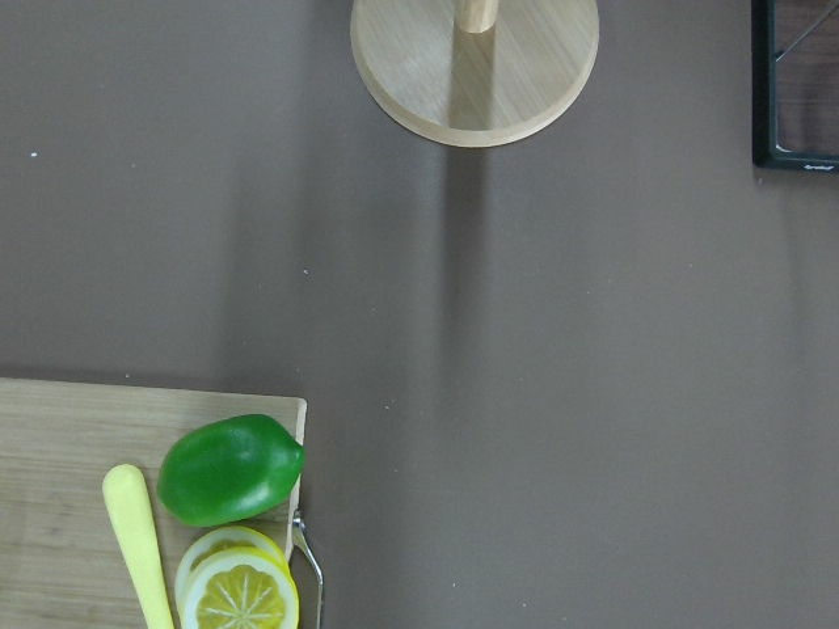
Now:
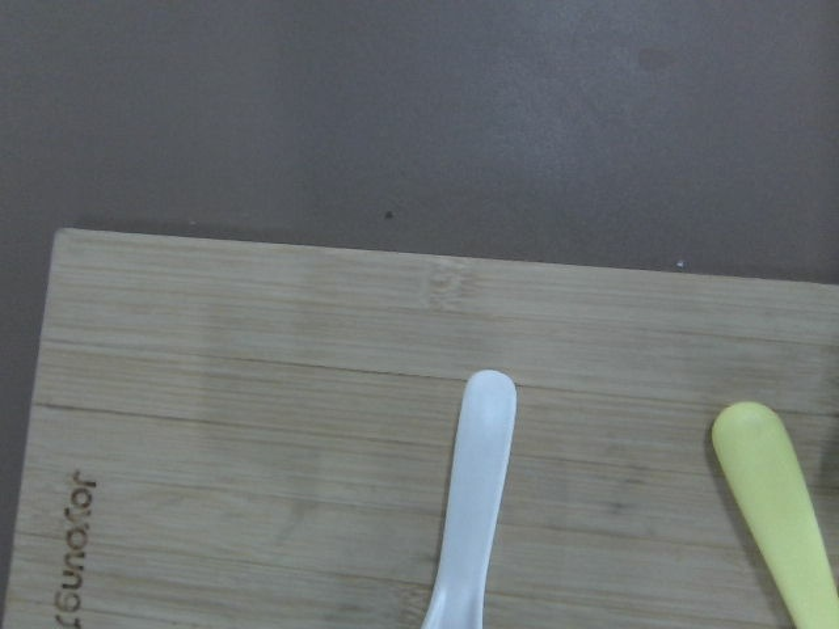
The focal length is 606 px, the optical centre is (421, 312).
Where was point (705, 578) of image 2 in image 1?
[102, 572]
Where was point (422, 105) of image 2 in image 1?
out of view
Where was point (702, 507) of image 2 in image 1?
[102, 529]
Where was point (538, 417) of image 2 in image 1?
[11, 476]
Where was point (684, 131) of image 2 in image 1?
[134, 293]
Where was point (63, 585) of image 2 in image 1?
out of view
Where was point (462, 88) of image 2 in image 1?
[1, 265]
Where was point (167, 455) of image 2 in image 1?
out of view
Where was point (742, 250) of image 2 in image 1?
[163, 367]
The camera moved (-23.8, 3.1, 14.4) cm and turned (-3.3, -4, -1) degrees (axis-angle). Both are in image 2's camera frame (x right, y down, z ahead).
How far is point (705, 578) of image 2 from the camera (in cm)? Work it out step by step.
Same point in image 1: (102, 572)
Lens distortion: small
Corrected for the turn = (102, 572) rotated by (3.3, 4, 1) degrees = (157, 519)
Disparity in x = 157 - 705 = -548 px
Pixels from centre = 157 - 421 = -264 px
Depth = (focal length * move right - pixels from centre * move ahead) / disparity = (606 * (-23.8) - (-264) * 14.4) / (-548) = (-14422.8 - (-3801.6)) / (-548) = -10621.2 / (-548) = 19.4 cm
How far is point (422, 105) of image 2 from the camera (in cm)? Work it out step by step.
Same point in image 1: out of view, so can't triangulate
Depth by eye ≈ 22.8 cm
